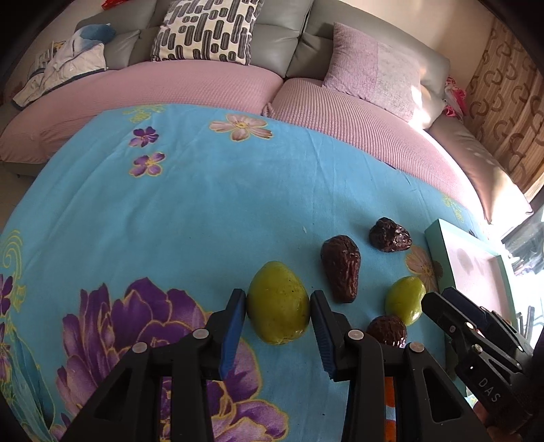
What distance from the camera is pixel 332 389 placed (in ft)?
0.39

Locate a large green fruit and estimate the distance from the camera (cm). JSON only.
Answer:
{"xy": [277, 306], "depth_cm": 10.4}

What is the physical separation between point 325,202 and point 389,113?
586 mm

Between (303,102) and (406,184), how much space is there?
0.934 feet

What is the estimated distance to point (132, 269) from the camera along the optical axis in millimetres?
129

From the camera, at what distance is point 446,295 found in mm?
143

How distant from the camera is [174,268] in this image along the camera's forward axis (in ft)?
0.46

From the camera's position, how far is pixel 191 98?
318 mm

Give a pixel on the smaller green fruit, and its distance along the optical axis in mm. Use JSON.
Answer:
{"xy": [406, 299], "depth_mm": 144}

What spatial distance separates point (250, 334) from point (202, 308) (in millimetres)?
37

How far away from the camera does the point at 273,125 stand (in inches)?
11.08

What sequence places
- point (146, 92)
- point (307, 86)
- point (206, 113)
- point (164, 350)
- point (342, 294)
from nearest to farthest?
point (164, 350) → point (342, 294) → point (206, 113) → point (146, 92) → point (307, 86)

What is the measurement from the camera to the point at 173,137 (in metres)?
0.22

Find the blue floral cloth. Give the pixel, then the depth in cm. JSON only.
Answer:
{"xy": [203, 211], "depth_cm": 17.4}

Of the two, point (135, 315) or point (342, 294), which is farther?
point (342, 294)

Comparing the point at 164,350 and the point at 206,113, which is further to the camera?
the point at 206,113

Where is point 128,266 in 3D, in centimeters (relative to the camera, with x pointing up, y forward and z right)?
(-2.0, 12.9, -11.2)

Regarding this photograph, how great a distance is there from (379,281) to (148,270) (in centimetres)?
20.2

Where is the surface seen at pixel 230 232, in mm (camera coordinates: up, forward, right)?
(6, 170, -37)

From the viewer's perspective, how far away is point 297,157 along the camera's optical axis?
0.25 metres
